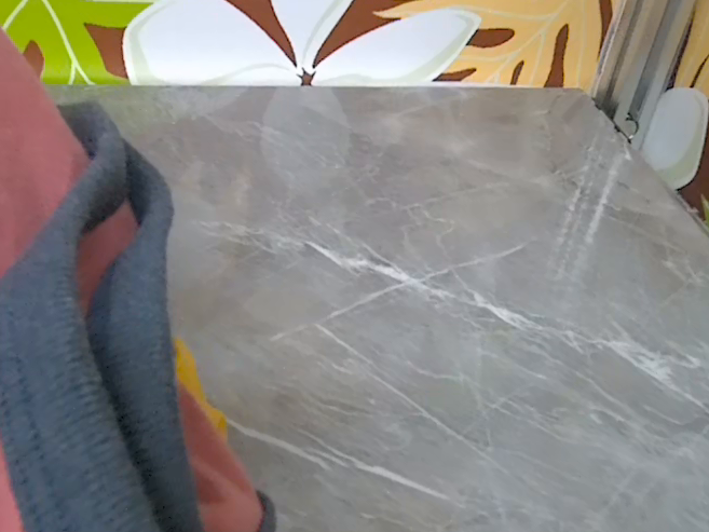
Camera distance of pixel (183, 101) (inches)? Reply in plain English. From where the picture was taken, pixel (183, 101) is about 16.6 in away.
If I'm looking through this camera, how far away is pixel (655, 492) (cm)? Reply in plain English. The camera sees pixel (655, 492) at a depth of 24.9 cm.
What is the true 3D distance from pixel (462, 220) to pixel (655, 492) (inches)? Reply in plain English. The actual distance between pixel (462, 220) and pixel (655, 492) is close to 6.1 in.
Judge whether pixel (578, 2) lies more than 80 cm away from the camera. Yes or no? no
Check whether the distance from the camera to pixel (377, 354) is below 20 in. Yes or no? yes
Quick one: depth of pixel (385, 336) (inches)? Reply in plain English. The distance from the camera to pixel (385, 336) is 11.5 in.
